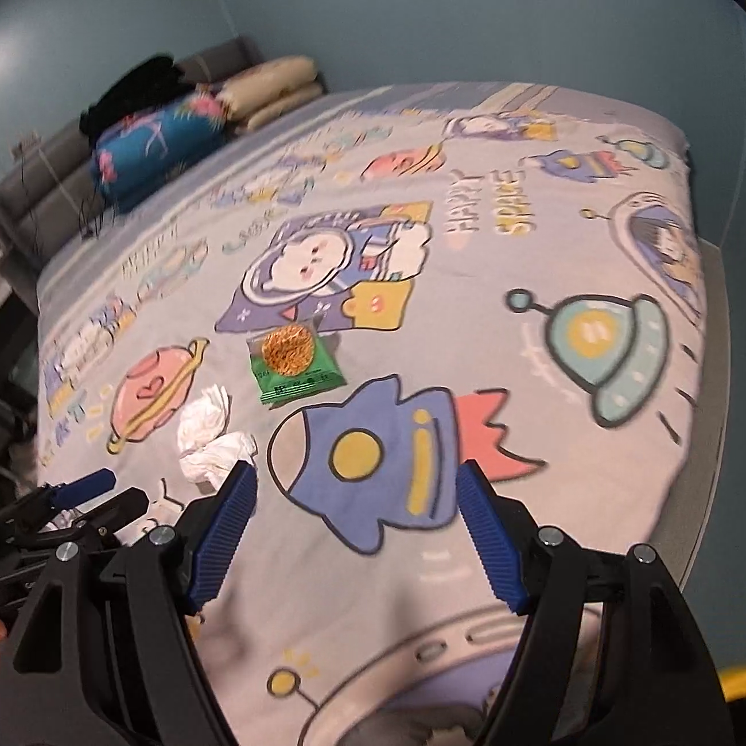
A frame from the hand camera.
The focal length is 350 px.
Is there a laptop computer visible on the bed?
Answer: No.
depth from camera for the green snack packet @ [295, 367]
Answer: In camera coordinates, the green snack packet @ [295, 367] has a depth of 30.7 centimetres.
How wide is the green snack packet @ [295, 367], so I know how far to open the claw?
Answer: The width across the green snack packet @ [295, 367] works out to 7.0 centimetres.
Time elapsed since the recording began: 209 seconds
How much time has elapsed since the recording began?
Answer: 209 seconds
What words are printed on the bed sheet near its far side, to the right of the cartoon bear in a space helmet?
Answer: HAPPY SPACE
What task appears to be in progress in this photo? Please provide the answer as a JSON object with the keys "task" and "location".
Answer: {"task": "picking up or tidying small items with a gripper", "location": "bed"}
